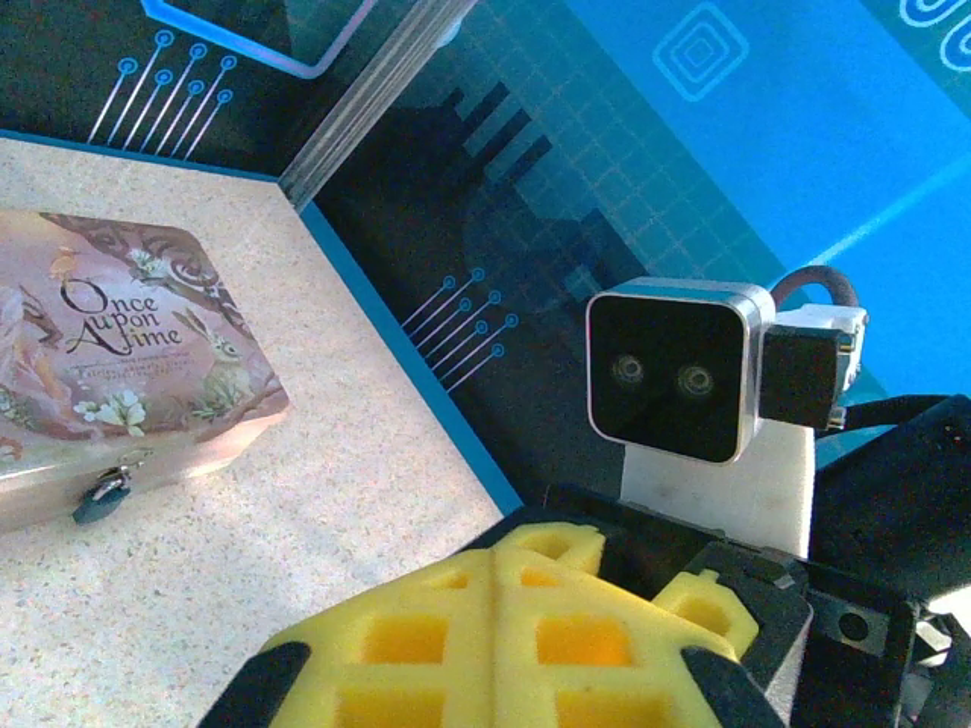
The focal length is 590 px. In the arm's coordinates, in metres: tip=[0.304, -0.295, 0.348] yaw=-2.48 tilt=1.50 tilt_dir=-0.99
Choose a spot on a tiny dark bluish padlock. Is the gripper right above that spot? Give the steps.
Tiny dark bluish padlock: at (113, 489)
Going straight down, the gripper lands: below the image
Offset right in the image ≈ -0.041 m
Offset up in the image ≈ 0.190 m
Image right, in the arm's axes = (cos(yaw), sin(yaw)) = (cos(-2.48), sin(-2.48)) = (-0.789, -0.614)
Image up, in the arm's axes = (-sin(yaw), cos(yaw)) = (0.614, -0.789)
Move = offset right · image right + offset up · image up = -0.041 · (-0.789, -0.614) + 0.190 · (0.614, -0.789) = (0.149, -0.125) m
Goal = tip + move = (0.304, -0.295) + (0.149, -0.125) = (0.453, -0.420) m
Length of the move = √(0.149² + (-0.125)²) = 0.194 m
Lined up (within 0.02 m)? 0.194 ≥ 0.02, so no
